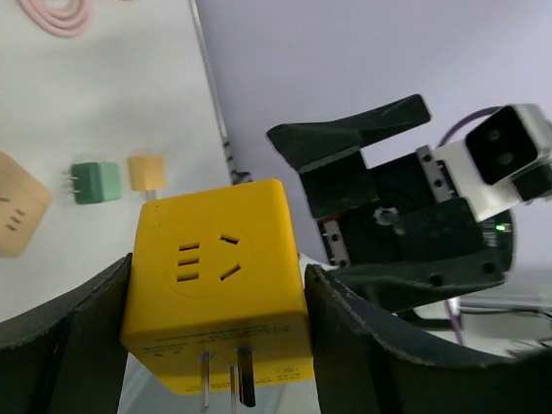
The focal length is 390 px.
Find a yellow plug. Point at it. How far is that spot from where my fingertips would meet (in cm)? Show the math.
Where the fingertips would meet: at (223, 269), depth ≈ 14.9 cm
Yellow plug: at (215, 310), depth ≈ 11.7 cm
Ahead = object depth - fingertip depth = 11.7 - 14.9 = -3.2 cm
Right of the fingertips ≈ -0.1 cm
Down from the fingertips ≈ 0.8 cm
Distance = √(ahead² + right² + down²) = √((-3.2)² + (-0.1)² + 0.8²) = 3.3 cm
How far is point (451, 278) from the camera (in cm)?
22.0
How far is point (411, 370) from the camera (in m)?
0.059
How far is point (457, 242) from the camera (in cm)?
24.3
